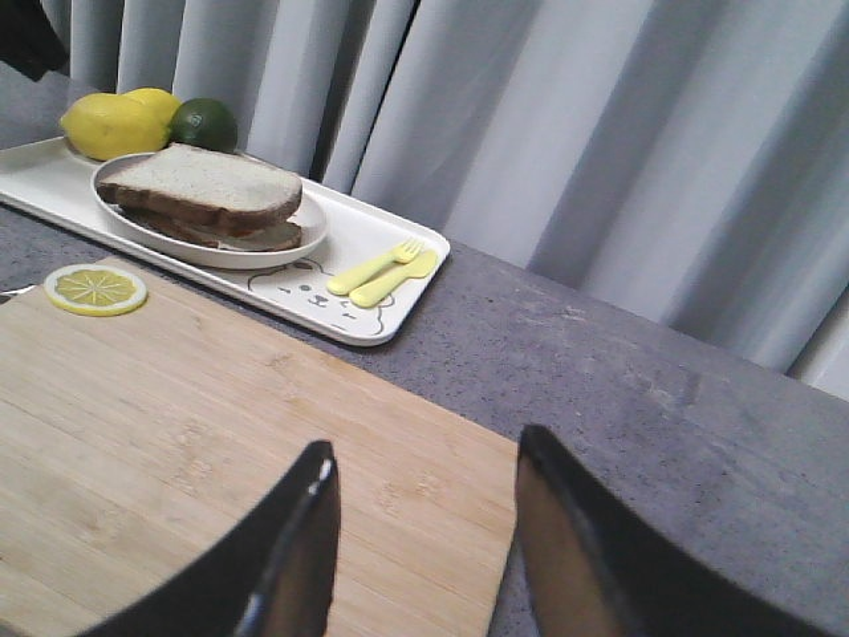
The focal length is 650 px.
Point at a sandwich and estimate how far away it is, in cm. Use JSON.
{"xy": [190, 193], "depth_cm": 51.6}
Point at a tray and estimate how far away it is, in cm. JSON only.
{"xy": [45, 178], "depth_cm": 56.2}
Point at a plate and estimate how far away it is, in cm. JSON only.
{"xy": [311, 218], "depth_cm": 64.2}
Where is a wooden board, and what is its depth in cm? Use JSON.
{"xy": [154, 418], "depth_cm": 34.5}
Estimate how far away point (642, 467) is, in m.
0.470
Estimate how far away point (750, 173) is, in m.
0.642
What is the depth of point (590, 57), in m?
0.651
